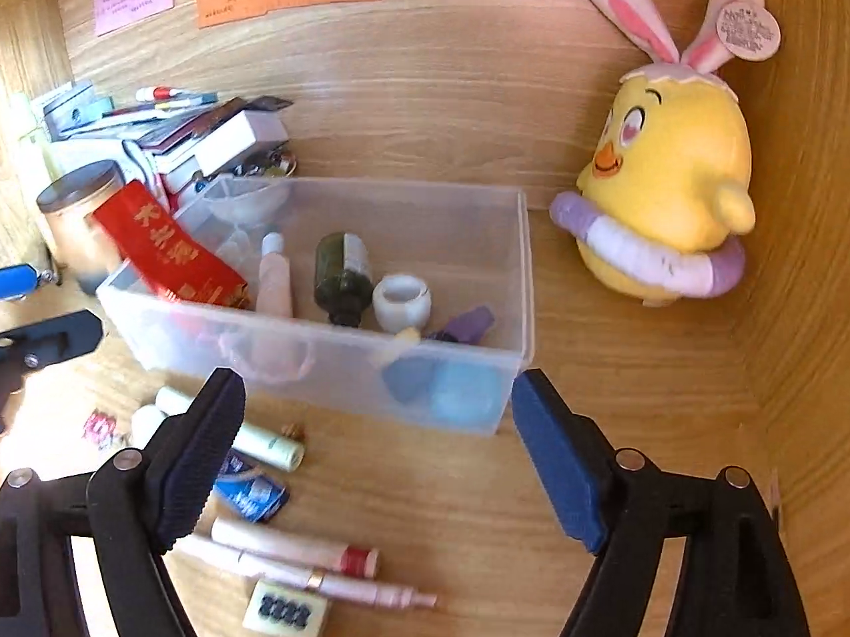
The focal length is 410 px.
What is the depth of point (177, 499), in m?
0.06
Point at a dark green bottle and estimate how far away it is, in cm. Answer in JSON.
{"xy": [342, 275], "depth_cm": 27.0}
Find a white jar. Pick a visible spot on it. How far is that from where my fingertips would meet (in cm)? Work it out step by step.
Where the fingertips would meet: at (379, 383), depth: about 12.9 cm
White jar: at (401, 303), depth: about 27.2 cm
Ahead = object depth - fingertip depth = 27.2 - 12.9 = 14.3 cm
Right of the fingertips: about 1.6 cm
Down from the fingertips: about -1.5 cm
Distance = sqrt(ahead^2 + right^2 + down^2) = sqrt(14.3^2 + 1.6^2 + (-1.5)^2) = 14.5 cm
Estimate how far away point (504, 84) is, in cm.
33.3
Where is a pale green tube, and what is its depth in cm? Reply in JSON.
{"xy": [263, 440], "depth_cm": 20.5}
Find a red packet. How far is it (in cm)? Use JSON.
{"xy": [177, 254], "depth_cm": 27.4}
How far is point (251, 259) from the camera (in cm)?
36.1
